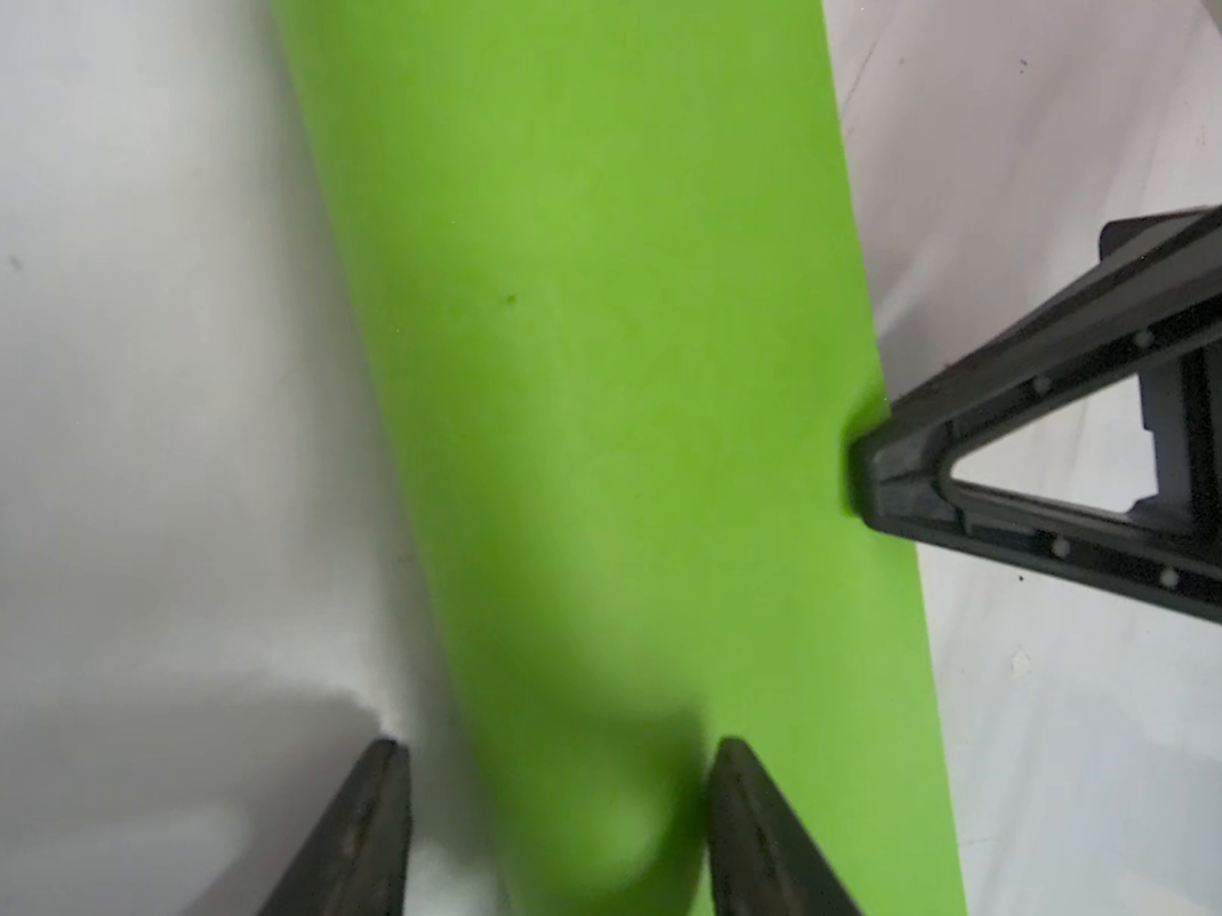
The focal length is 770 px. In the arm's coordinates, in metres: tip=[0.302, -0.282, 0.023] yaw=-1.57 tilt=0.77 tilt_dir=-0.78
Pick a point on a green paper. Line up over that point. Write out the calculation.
Green paper: at (552, 6)
Spot straight below the gripper: (550, 793)
Error right in the picture: about -0.004 m
Error up in the picture: about 0.090 m
Picture right, in the arm's axes = (cos(yaw), sin(yaw)) = (cos(-1.57), sin(-1.57)) = (0.001, -1.000)
Picture up, in the arm's axes = (-sin(yaw), cos(yaw)) = (1.000, 0.001)
Move = error right * picture right + error up * picture up = -0.004 * (0.001, -1.000) + 0.090 * (1.000, 0.001) = (0.090, 0.004) m
Goal = tip + move = (0.302, -0.282) + (0.090, 0.004) = (0.392, -0.278) m
Length of the move = sqrt(0.090^2 + 0.004^2) = 0.090 m
Already lined up (within 0.02 m)? 0.090 >= 0.02, so no
